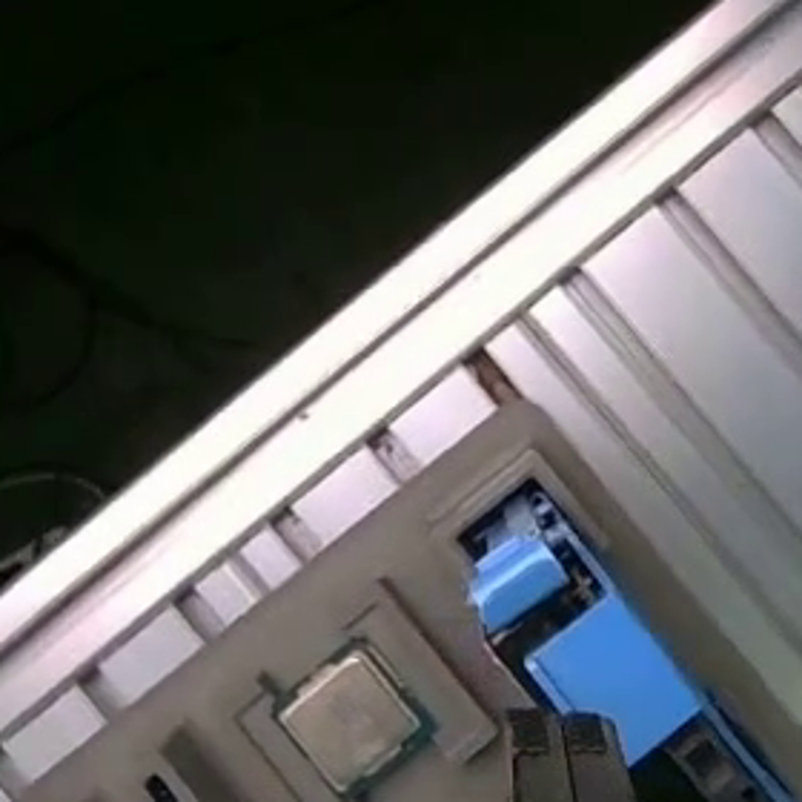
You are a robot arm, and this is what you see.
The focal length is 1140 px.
From the camera, how far is the processor chip at x=353, y=720? A rough figure will do.
It's roughly 13 inches from the lens.
Wider than 0.61 inches? I mean the processor chip at x=353, y=720. Reply YES or NO.
YES
